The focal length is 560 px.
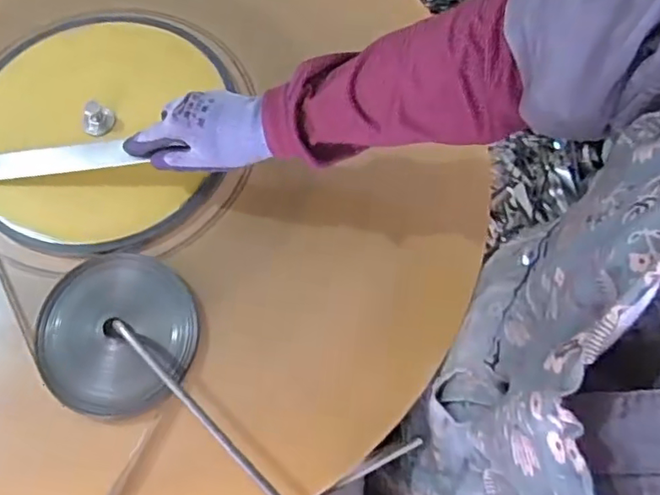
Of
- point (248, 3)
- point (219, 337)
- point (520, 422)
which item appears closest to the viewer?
point (520, 422)

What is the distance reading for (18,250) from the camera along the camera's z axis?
528 millimetres

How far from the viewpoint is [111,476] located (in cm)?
47.0

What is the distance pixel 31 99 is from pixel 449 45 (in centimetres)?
44.4

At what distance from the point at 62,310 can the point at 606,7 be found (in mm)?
476

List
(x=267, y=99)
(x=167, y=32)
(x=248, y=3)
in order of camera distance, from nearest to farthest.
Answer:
1. (x=267, y=99)
2. (x=167, y=32)
3. (x=248, y=3)

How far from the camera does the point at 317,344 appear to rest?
1.829 feet

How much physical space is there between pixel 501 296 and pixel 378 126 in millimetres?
172

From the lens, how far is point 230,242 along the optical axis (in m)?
0.56

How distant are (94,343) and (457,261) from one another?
0.35 m

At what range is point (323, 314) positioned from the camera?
564 millimetres

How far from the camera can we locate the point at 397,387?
55.3cm

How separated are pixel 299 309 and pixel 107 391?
19.2cm

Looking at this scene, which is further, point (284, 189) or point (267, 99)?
point (284, 189)

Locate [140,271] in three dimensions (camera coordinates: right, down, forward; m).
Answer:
(-0.182, 0.024, 0.521)

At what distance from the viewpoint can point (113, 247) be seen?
1.728 feet

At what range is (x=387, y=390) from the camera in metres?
0.55

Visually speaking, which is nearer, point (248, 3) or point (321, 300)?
point (321, 300)

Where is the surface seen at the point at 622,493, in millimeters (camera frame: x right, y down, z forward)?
(101, 86, 239)

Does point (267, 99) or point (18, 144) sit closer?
point (267, 99)

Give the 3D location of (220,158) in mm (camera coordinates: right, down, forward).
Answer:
(-98, -79, 485)

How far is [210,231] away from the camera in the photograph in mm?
557

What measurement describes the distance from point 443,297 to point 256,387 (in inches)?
7.66
